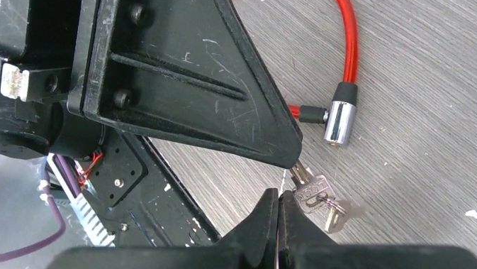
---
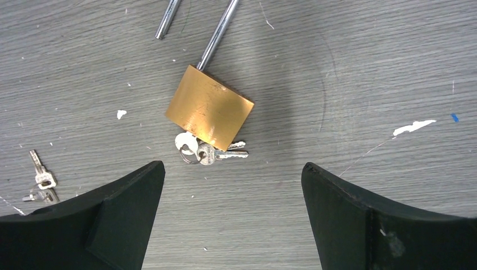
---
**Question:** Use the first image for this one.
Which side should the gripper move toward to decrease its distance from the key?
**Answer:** right

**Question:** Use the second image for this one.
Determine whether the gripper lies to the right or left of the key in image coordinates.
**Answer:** right

